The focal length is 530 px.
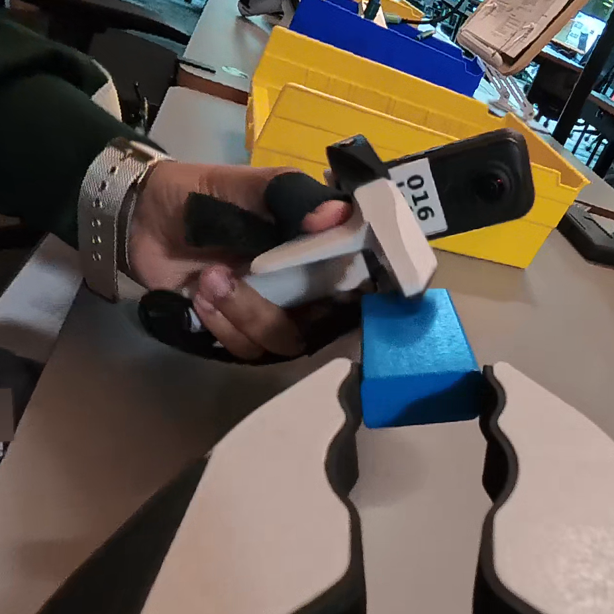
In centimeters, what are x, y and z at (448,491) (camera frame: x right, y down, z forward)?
(7.4, 9.7, 25.7)

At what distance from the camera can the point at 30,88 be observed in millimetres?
337

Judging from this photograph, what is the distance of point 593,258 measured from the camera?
0.612 meters

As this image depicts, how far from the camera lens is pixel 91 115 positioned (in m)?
0.335

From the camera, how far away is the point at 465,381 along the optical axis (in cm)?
12.4

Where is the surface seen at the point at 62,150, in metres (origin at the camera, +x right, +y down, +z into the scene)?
(-0.118, -0.074, 0.328)

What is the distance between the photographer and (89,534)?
0.210m

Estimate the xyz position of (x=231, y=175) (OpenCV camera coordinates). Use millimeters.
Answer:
(-28, -54, 260)

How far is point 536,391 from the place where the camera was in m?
0.106

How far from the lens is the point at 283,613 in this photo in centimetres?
6.5

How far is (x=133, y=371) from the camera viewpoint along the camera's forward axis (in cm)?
29.1

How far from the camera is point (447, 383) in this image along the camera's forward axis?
12.4 cm
